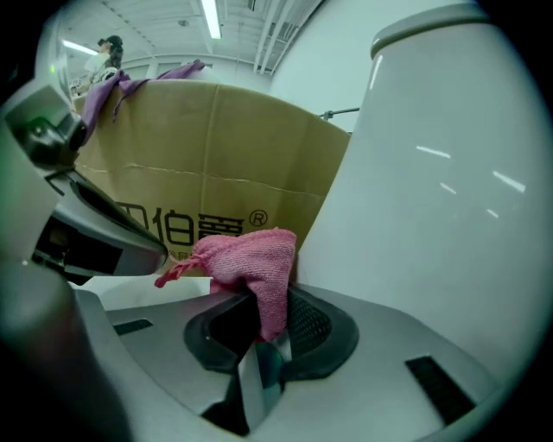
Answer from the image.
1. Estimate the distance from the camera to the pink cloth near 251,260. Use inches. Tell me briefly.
Approximately 3.4 in.
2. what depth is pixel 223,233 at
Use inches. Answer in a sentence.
It's 8.9 in away.
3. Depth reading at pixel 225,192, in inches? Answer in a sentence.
That's 7.6 in.
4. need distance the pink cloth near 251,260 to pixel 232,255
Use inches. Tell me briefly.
About 0.6 in.
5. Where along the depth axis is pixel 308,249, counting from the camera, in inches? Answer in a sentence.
It's about 4.6 in away.
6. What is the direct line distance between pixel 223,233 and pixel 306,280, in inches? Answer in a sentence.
My estimate is 6.8 in.
